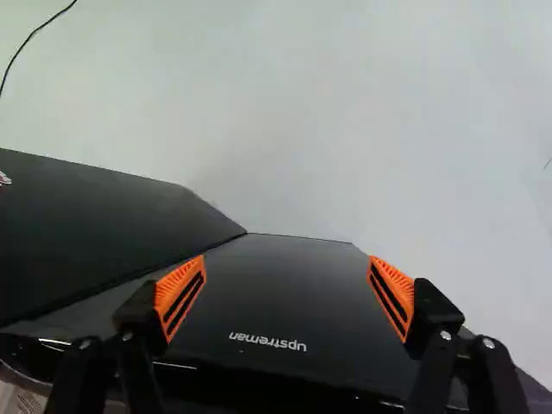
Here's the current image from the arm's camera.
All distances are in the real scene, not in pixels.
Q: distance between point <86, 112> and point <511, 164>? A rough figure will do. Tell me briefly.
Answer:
Approximately 201 cm.
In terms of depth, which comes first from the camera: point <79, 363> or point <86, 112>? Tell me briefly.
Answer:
Point <79, 363>.
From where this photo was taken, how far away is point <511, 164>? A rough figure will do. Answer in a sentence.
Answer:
It's roughly 84 cm from the lens.
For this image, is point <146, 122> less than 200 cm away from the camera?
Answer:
Yes.
